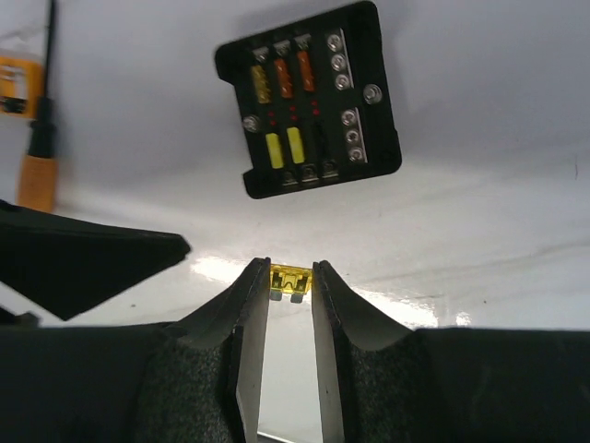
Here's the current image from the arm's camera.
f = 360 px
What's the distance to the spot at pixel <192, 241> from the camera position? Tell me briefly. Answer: The distance from the camera to the spot at pixel <192, 241> is 25.9 cm.
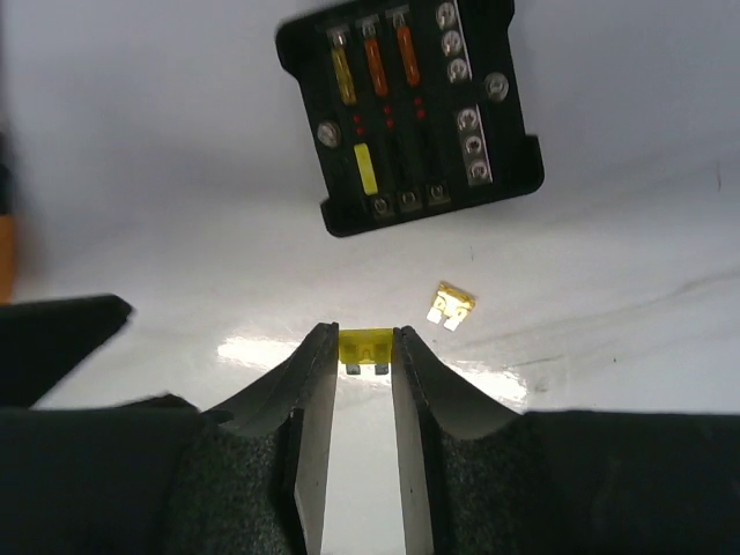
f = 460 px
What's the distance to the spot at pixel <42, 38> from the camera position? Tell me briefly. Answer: The distance from the camera to the spot at pixel <42, 38> is 21.1 cm.
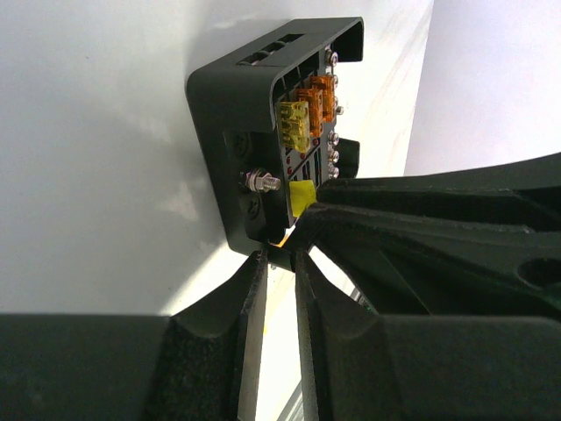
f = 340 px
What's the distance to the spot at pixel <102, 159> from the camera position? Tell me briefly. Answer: The distance from the camera to the spot at pixel <102, 159> is 9.2 cm.
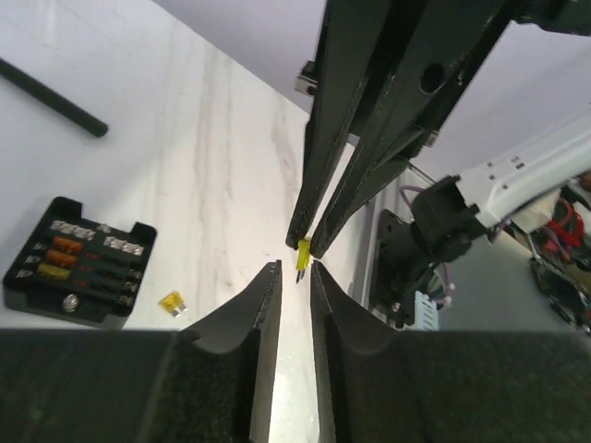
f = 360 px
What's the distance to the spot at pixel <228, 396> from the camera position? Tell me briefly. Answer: The distance from the camera to the spot at pixel <228, 396> is 5.3 cm.
